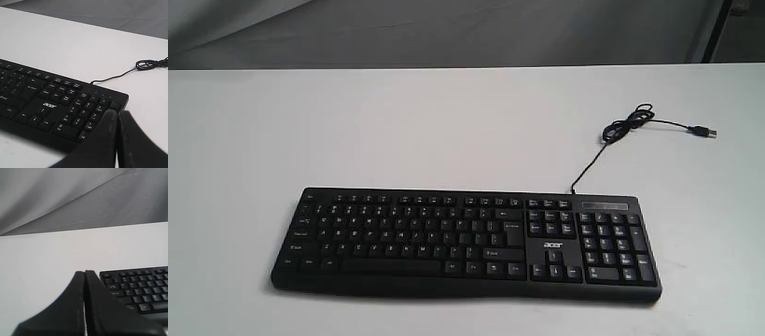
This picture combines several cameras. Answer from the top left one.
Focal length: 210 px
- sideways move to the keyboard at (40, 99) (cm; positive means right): -12
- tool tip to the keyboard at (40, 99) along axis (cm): 22
